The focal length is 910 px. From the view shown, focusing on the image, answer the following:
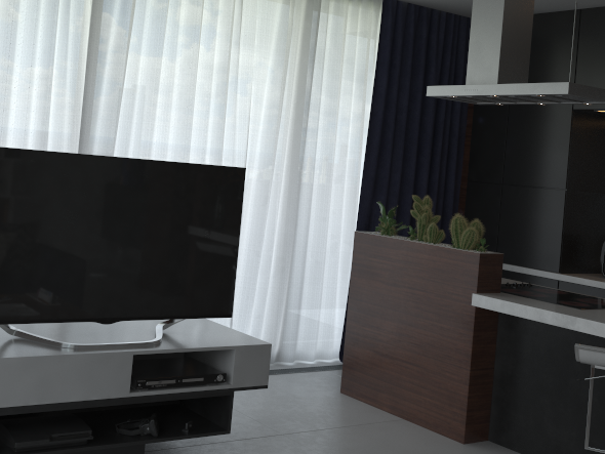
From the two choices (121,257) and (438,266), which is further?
(438,266)

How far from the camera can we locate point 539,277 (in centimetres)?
620

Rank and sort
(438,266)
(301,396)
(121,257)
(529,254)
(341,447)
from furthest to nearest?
(529,254)
(301,396)
(438,266)
(341,447)
(121,257)

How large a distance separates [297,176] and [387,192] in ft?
2.44

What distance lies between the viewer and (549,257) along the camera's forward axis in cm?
614

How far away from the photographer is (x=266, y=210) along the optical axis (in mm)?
5865

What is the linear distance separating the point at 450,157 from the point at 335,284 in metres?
1.36

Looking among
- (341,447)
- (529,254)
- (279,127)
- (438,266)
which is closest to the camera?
(341,447)

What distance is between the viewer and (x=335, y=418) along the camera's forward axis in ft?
16.2

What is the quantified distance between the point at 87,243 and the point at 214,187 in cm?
64

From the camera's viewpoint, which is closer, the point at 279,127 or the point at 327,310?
the point at 279,127

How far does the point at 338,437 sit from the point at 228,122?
6.96ft

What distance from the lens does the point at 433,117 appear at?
6.55 metres

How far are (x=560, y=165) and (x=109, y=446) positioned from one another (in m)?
3.64

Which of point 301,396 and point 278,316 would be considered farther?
point 278,316

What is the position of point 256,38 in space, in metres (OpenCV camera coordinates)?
(-0.29, -1.21, 5.76)

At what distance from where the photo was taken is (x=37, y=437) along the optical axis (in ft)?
12.0

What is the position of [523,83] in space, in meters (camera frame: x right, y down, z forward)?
(1.16, -0.75, 4.67)

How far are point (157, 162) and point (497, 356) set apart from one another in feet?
6.66

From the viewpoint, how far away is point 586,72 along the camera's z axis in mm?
5902

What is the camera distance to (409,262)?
5.03 m

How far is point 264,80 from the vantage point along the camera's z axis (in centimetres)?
580

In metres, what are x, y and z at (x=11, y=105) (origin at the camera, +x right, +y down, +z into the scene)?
(-1.59, -0.67, 4.99)
